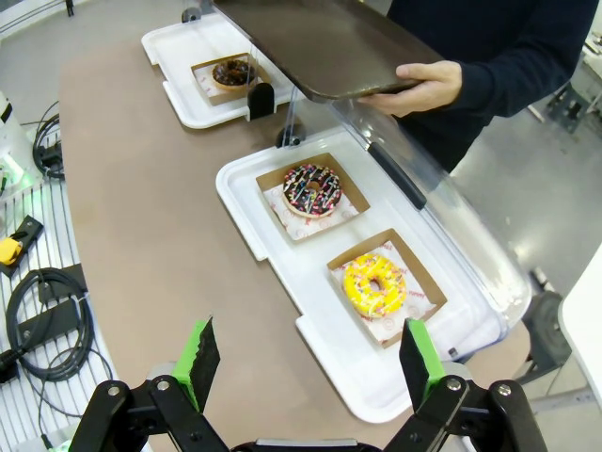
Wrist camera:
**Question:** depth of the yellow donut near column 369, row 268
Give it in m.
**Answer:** about 0.47 meters

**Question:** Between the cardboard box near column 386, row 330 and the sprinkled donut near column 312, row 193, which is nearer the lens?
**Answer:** the cardboard box

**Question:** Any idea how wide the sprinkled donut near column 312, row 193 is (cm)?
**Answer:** about 9 centimeters

